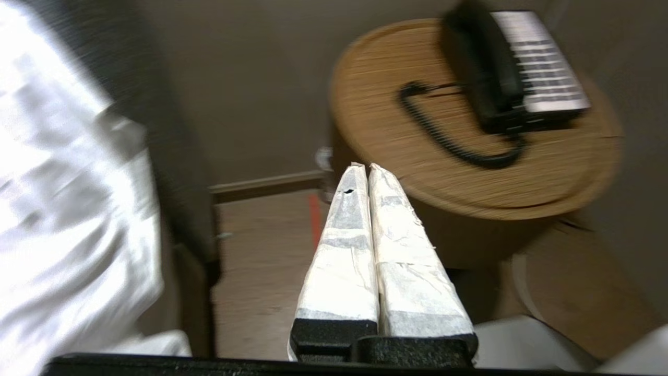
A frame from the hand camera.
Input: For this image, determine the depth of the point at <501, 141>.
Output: 44.6 cm
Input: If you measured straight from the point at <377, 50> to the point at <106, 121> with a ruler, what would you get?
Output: 37.6 cm
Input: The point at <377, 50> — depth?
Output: 52.0 cm
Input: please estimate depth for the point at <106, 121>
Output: 36.6 cm
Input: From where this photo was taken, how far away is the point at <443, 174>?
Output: 41.7 cm
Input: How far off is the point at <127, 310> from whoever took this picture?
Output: 35.0 cm
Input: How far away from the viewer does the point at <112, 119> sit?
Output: 37.2 cm
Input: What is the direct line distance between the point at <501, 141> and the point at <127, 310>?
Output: 48.5 cm
